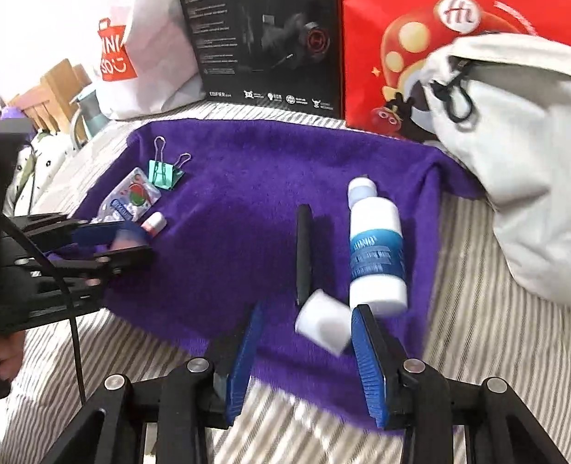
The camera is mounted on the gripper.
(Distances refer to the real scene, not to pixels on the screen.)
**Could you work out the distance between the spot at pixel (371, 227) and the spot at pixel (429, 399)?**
about 13 cm

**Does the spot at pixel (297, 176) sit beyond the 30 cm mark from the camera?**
no

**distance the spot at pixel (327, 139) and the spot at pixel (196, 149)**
about 15 cm

